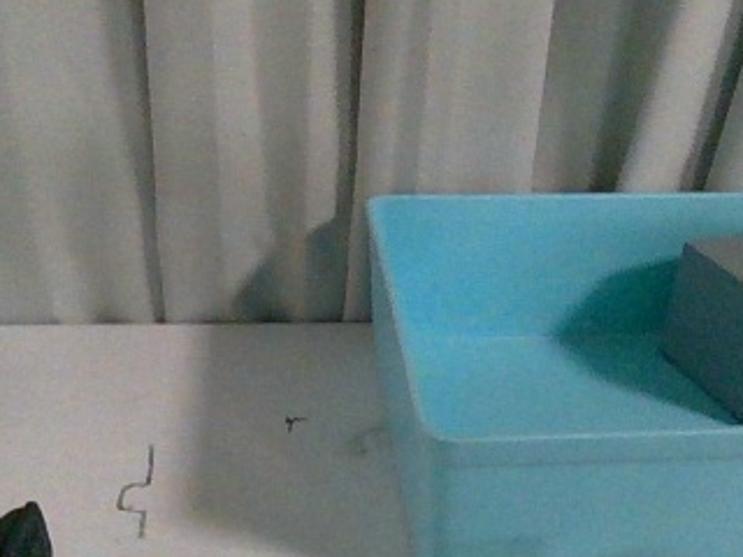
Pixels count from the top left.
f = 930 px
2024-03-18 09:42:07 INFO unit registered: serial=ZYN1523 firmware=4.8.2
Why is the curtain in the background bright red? The curtain isn't red; it's a pale, greyish white.
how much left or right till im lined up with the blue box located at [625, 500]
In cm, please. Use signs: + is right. +11.9
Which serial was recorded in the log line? ZYN1523
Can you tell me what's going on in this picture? A light blue open container with a dark grey blocky object inside sits on a white surface marked with a few dark lines, in front of a pleated curtain.
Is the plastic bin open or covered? Open at the top
